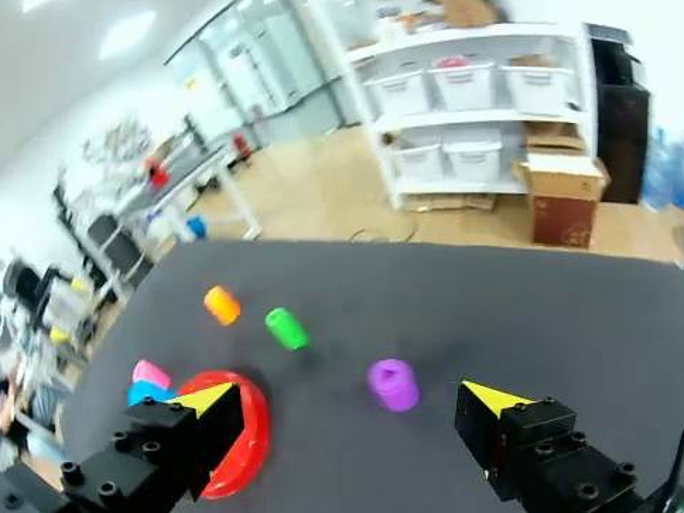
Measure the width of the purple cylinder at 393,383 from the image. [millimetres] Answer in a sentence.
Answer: The width of the purple cylinder at 393,383 is 38 mm.
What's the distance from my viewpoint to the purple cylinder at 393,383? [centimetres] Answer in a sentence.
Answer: The range from the camera to the purple cylinder at 393,383 is 23.9 cm.
